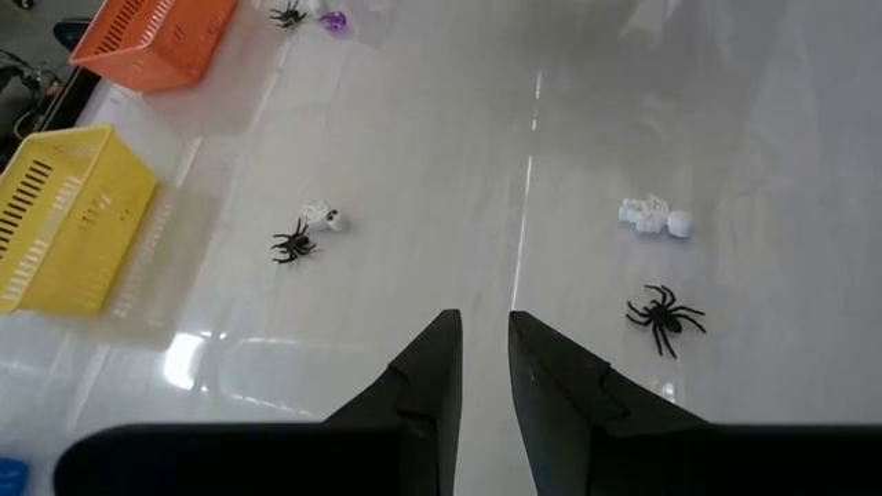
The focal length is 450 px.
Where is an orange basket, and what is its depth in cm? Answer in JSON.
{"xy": [152, 59], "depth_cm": 39.5}
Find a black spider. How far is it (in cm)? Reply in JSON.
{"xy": [659, 316], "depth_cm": 20.8}
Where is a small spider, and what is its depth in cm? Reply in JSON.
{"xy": [295, 247], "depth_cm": 30.0}
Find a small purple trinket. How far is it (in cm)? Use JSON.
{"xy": [335, 25], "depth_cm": 38.9}
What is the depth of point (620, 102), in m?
0.26
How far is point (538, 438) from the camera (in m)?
0.08
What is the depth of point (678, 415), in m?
0.06
